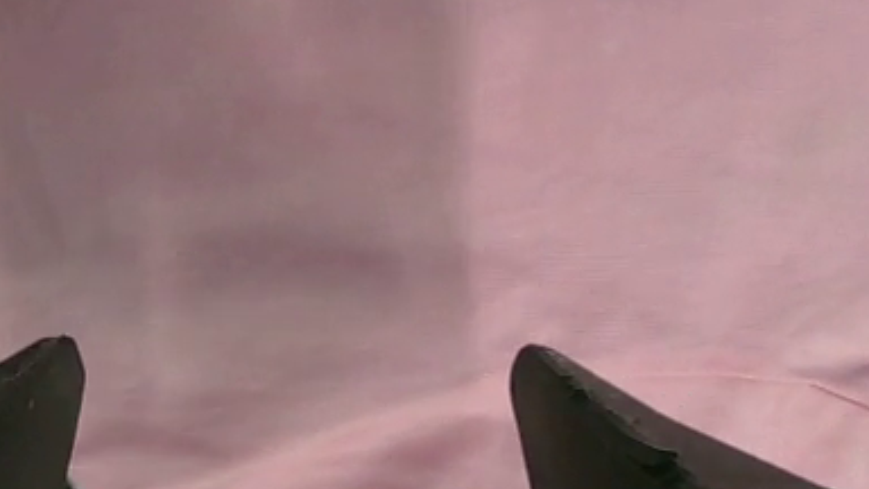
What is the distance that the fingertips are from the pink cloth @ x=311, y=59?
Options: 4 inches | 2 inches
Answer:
2 inches
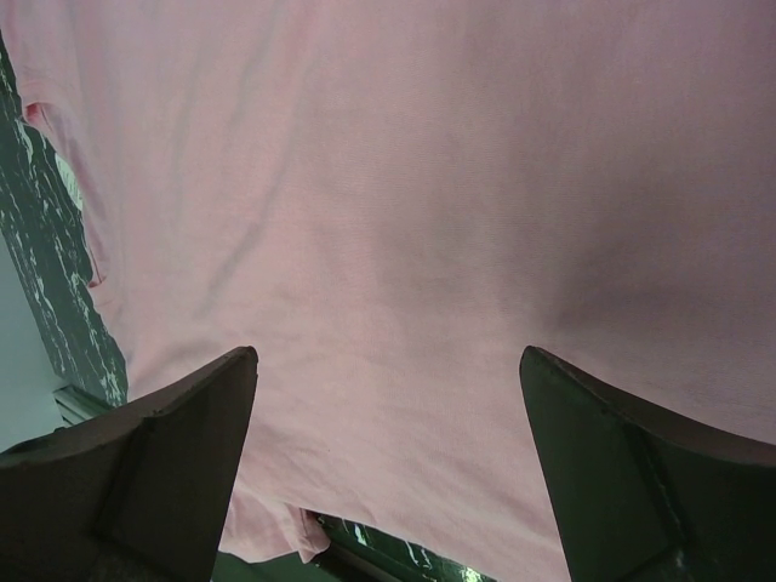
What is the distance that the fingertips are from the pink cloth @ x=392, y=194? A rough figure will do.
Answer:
3 inches.
